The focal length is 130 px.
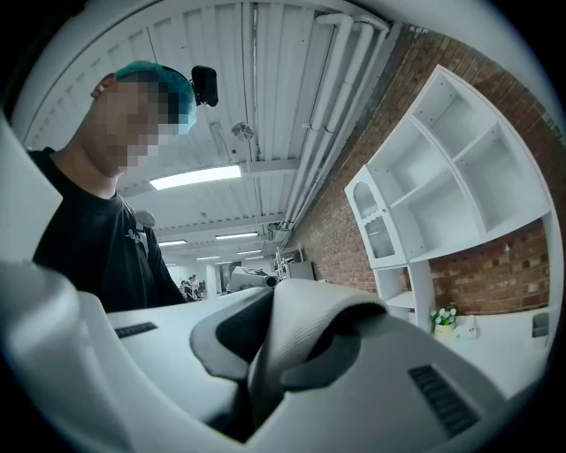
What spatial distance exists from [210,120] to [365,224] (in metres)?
1.801

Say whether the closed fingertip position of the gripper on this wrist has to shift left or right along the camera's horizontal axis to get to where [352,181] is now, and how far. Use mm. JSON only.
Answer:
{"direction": "right", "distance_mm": 546}

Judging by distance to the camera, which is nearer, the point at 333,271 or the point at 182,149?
the point at 182,149

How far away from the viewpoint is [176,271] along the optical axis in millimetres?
3650

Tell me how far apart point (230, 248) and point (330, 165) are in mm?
3656

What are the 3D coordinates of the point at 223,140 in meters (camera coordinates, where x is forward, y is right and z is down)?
(1.427, -0.711, -1.033)

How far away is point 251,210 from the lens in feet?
10.823

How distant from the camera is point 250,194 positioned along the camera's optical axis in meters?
2.675

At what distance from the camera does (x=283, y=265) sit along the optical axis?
10.020ft

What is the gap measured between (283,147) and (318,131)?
717mm

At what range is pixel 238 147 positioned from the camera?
1.576 meters

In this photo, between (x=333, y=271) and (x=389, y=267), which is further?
(x=333, y=271)

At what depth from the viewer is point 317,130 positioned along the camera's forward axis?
1101mm

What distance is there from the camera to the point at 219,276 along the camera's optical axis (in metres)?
3.853

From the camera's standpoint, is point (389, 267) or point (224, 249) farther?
point (224, 249)

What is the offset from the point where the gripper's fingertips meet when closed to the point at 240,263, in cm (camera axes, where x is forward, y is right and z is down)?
(394.7, -128.4, 119.9)

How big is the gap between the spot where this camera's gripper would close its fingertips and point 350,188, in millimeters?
1056

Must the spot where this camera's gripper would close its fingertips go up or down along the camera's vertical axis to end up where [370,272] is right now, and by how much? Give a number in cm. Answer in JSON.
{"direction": "down", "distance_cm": 46.0}

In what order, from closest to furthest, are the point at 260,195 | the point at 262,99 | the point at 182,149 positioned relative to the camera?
the point at 262,99
the point at 182,149
the point at 260,195

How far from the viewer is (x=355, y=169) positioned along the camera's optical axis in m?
1.272

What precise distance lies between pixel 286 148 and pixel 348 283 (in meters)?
2.059

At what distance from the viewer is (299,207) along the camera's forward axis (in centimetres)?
266.6

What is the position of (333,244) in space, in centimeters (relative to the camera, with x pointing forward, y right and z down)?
(194.6, 80.6, 31.9)

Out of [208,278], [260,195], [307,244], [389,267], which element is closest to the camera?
[389,267]

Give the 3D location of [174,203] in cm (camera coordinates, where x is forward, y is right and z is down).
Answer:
(241.2, -227.0, -44.2)

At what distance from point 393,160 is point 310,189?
4.779ft

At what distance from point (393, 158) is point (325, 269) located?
2090 mm
